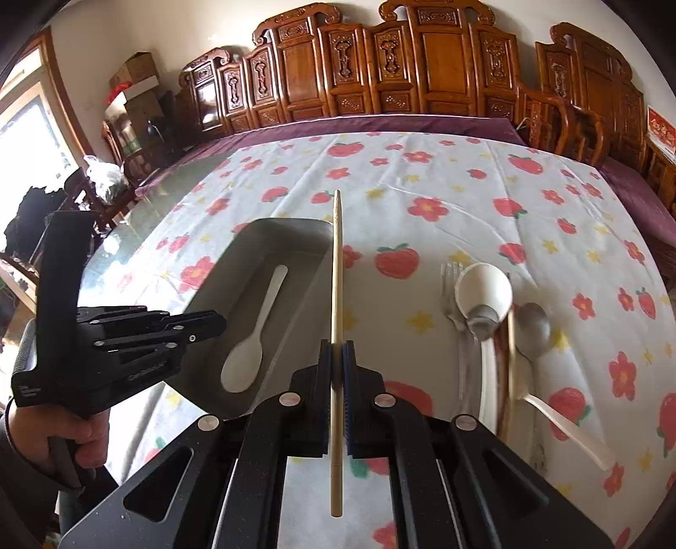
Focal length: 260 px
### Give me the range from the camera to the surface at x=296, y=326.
About 194mm from the camera.

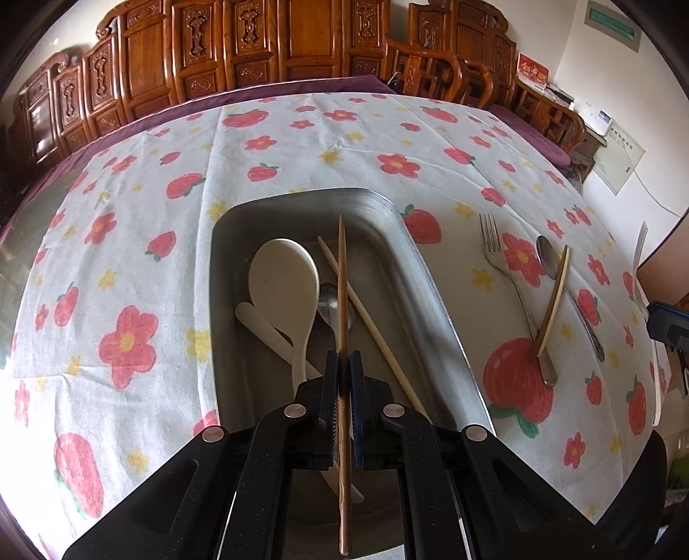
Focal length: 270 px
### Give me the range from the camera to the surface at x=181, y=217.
About 226mm from the camera.

